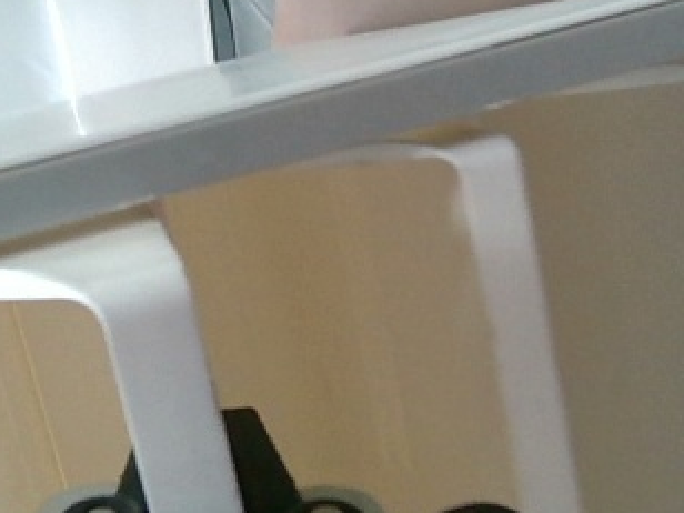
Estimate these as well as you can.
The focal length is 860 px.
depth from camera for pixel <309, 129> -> 0.145 meters.
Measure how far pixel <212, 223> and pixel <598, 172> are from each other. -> 0.107 meters.
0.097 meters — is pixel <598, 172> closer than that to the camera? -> No.
